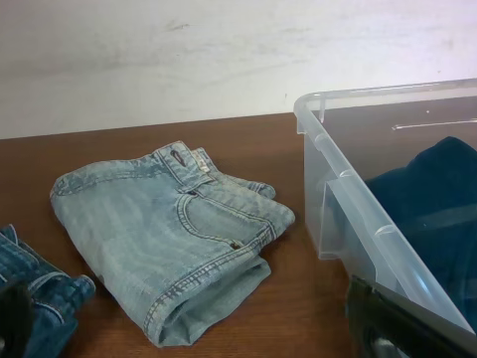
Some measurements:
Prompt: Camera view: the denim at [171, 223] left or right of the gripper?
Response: Left

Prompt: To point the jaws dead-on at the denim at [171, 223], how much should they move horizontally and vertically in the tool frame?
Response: Left 2.0 cm, down 11.5 cm

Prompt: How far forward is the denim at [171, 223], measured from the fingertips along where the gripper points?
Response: 21.0 cm

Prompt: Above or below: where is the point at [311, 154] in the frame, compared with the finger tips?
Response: Above

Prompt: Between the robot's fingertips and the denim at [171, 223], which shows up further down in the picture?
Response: The robot's fingertips

